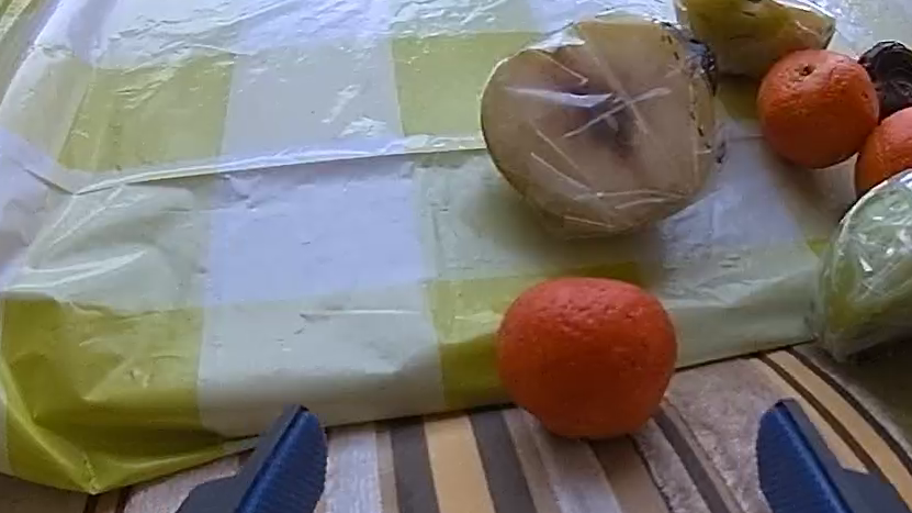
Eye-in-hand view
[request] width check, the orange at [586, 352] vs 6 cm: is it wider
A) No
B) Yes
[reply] A
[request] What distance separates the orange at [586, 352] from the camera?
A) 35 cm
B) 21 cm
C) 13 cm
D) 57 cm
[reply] C
